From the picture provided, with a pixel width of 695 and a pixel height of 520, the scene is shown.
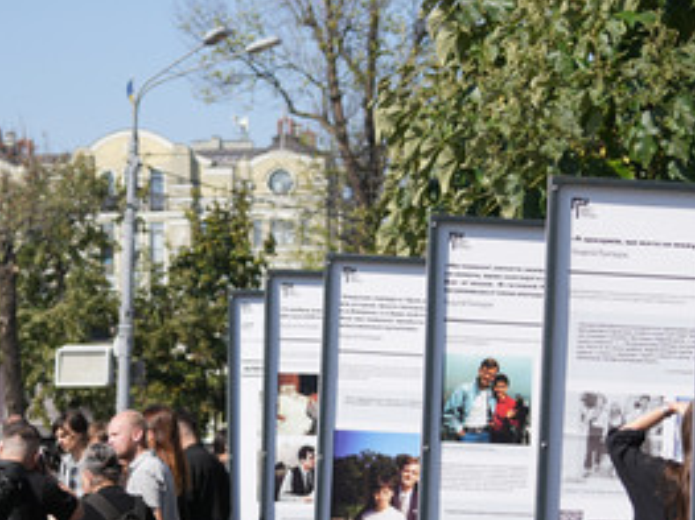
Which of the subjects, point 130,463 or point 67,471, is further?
point 67,471

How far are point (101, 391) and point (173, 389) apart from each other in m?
5.48

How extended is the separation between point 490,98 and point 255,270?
38.4 metres

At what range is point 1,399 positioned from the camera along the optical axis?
75.5ft

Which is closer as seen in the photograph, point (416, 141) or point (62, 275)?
point (416, 141)

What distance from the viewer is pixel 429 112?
16.0m

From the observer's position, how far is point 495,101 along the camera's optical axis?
48.4 ft

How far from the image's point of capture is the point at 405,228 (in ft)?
57.8

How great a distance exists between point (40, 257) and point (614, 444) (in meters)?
69.9

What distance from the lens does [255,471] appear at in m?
16.9

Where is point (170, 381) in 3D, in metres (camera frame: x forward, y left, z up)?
(60.37, 4.41, -3.03)

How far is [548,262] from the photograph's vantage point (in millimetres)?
9803

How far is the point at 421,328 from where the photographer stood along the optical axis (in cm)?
1348

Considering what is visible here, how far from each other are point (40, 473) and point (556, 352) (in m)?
4.46

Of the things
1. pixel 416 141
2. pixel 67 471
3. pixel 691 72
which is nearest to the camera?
pixel 691 72

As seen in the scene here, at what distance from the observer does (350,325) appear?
1345 cm

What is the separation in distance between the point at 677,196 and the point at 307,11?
29345 mm

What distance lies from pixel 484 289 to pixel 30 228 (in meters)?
68.9

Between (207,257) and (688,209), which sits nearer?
(688,209)

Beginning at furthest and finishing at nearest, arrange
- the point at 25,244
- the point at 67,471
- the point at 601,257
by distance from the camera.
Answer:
the point at 25,244 > the point at 67,471 > the point at 601,257

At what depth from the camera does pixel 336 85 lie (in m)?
38.7

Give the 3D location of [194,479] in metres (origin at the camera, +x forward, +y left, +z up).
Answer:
(15.97, 1.01, -1.45)

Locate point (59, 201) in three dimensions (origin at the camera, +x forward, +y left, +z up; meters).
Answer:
(79.70, 9.45, 1.90)
